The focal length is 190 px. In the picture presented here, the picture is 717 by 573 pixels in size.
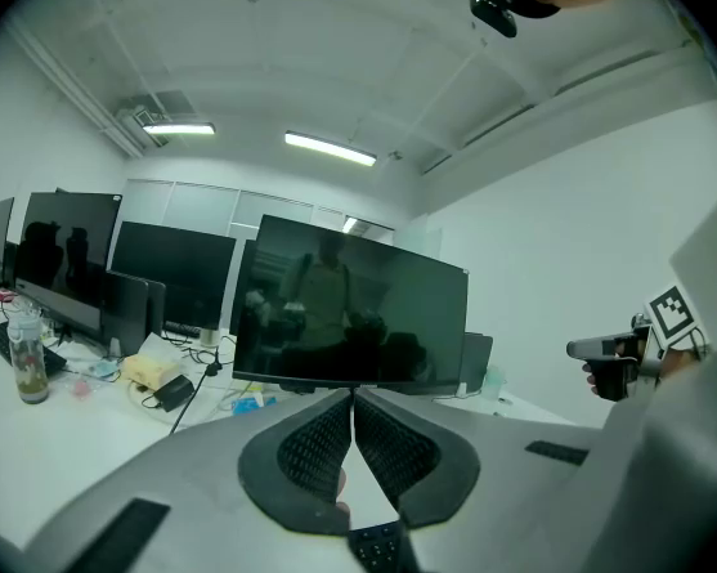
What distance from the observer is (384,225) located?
3.247 metres

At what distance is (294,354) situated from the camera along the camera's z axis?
0.376 m

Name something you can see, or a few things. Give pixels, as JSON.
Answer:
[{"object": "keyboard", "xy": [381, 560]}]

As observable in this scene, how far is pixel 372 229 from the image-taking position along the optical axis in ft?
11.235

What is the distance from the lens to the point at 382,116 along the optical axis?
2.129 metres

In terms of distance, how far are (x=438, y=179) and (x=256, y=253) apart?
3.671 meters

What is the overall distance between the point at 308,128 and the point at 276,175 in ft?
3.262

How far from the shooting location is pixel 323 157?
9.546 ft

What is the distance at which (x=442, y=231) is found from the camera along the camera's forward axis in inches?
98.85

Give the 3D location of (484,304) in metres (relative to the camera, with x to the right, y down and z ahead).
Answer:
(1.193, 0.163, 1.671)

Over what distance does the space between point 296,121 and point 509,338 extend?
394.5 cm

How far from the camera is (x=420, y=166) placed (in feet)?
11.216

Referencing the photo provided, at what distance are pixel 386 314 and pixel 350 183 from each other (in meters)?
3.162

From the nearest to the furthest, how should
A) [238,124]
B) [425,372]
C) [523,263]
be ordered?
1. [425,372]
2. [523,263]
3. [238,124]

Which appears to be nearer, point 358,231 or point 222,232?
point 222,232

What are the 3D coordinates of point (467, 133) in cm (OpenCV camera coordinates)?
(165.3, -228.9, 228.4)

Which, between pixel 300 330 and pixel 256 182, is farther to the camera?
pixel 256 182

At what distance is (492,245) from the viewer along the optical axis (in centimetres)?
171.5
